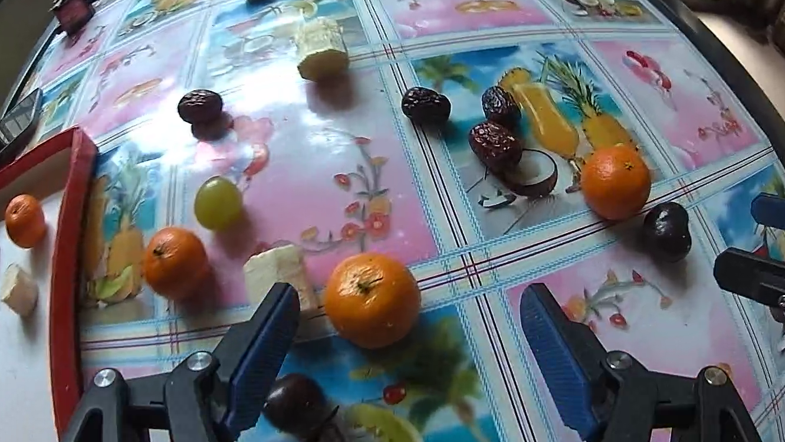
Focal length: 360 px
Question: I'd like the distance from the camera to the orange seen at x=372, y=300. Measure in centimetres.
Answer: Roughly 12 centimetres.

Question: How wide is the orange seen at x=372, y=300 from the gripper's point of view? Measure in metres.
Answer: Somewhere near 0.03 metres.

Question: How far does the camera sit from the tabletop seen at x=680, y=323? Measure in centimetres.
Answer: 14 centimetres or so.

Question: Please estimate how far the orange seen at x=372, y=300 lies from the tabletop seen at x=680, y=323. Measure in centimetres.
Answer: Estimated: 15 centimetres.

